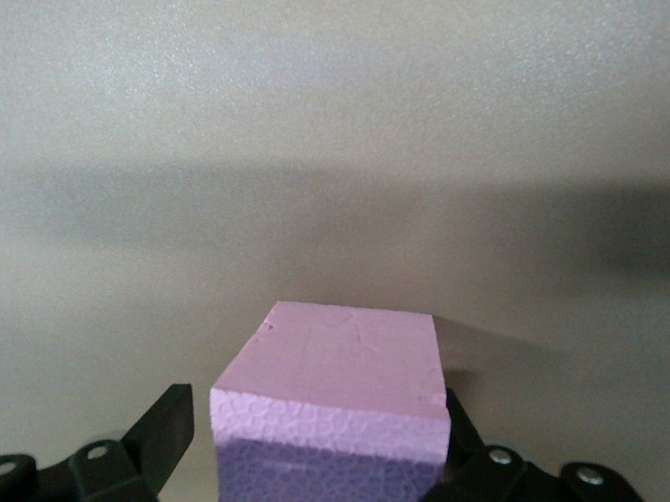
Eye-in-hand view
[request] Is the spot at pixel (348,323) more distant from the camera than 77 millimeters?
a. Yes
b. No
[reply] a. Yes
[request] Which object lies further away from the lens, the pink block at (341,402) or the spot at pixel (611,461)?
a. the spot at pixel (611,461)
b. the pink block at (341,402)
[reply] a. the spot at pixel (611,461)
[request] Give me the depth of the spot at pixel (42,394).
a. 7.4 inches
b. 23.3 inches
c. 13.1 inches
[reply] a. 7.4 inches
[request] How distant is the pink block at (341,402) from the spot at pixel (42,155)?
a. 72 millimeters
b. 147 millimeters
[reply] b. 147 millimeters
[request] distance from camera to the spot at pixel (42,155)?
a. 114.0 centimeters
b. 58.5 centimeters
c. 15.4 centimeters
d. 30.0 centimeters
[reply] c. 15.4 centimeters
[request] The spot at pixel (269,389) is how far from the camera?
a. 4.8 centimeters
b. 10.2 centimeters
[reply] b. 10.2 centimeters
